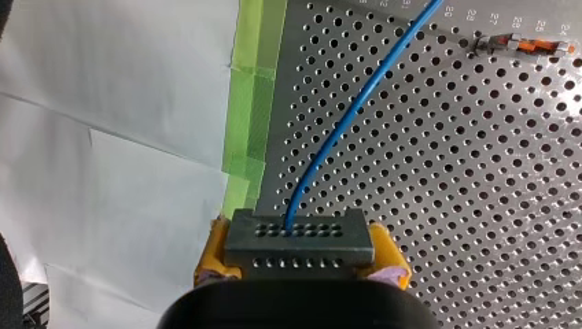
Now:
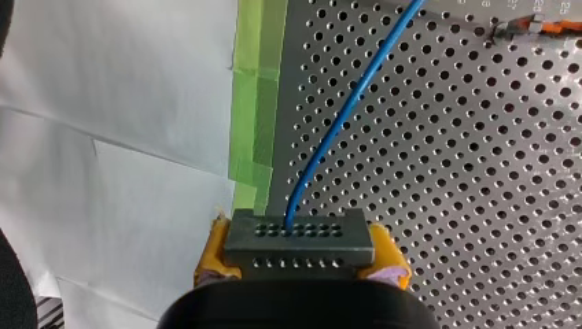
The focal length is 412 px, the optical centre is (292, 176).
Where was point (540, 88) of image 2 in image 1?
[516, 98]
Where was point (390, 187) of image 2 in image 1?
[376, 184]
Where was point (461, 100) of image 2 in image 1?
[444, 106]
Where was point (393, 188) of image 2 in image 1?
[378, 186]
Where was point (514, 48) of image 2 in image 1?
[494, 60]
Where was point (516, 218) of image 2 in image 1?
[490, 217]
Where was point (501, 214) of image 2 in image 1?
[477, 213]
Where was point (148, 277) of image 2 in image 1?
[138, 265]
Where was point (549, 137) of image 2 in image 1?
[523, 143]
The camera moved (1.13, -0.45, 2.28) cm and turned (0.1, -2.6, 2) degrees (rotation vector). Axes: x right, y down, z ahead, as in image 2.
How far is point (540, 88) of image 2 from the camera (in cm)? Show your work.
Same point in image 1: (516, 98)
Lens distortion: small
Without the rotation = (516, 98) rotated by (-0.1, 2.6, -2) degrees = (538, 88)
Parallax in x = 538 - 540 = -2 px, too small to triangulate
Depth ≈ 36.1 cm
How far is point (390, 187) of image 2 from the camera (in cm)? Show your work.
Same point in image 1: (376, 184)
Lens distortion: small
Without the rotation = (376, 184) rotated by (-0.1, 2.6, -2) degrees = (396, 182)
Parallax in x = 396 - 390 = 6 px, too small to triangulate
Depth ≈ 42.0 cm
